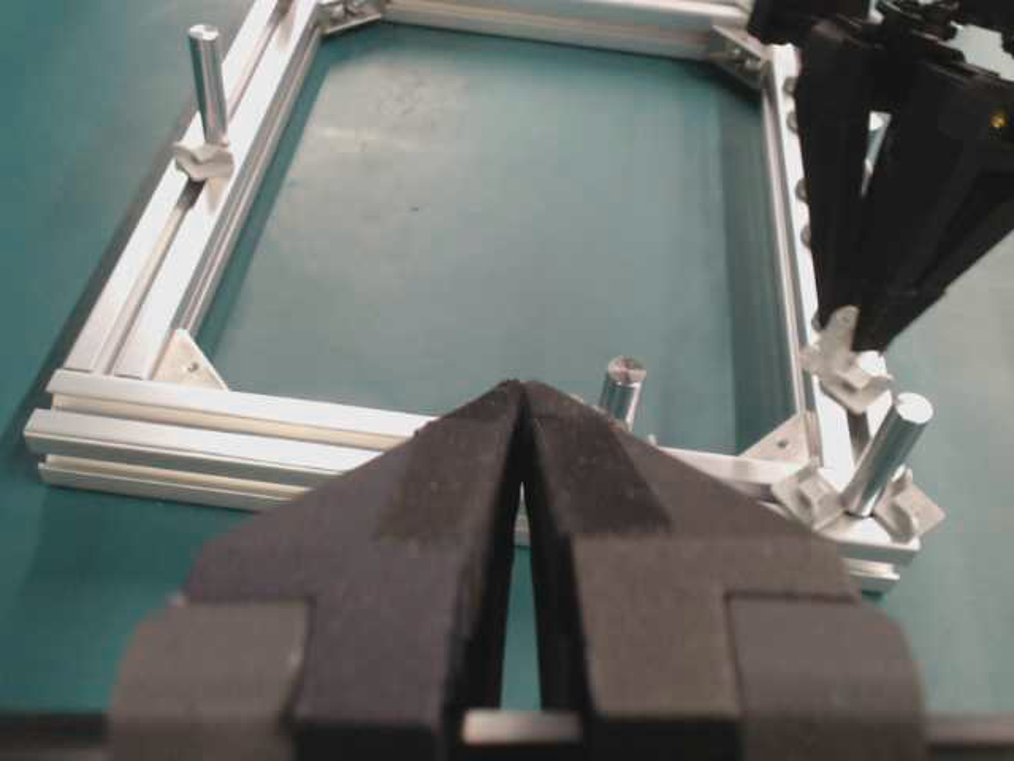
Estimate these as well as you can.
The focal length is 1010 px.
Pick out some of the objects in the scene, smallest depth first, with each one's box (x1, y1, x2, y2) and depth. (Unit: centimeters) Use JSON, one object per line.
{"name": "silver metal rod", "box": [843, 393, 933, 517], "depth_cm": 30.2}
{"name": "silver metal rod", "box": [599, 355, 646, 428], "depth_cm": 30.4}
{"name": "silver aluminum frame", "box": [25, 0, 919, 591], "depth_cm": 35.0}
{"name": "silver metal rod", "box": [189, 24, 228, 146], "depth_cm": 40.4}
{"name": "metal corner bracket", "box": [708, 25, 770, 90], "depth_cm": 55.4}

